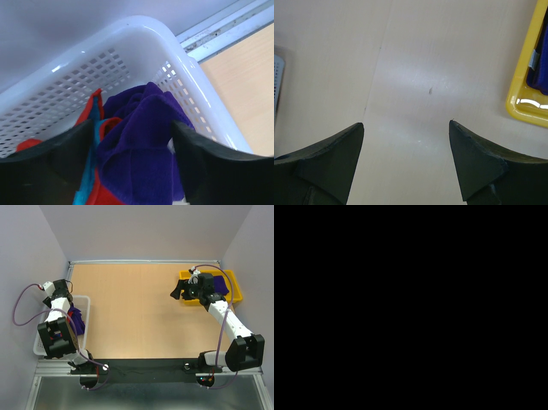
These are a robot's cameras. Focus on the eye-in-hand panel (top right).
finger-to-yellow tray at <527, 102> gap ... 19.7 cm
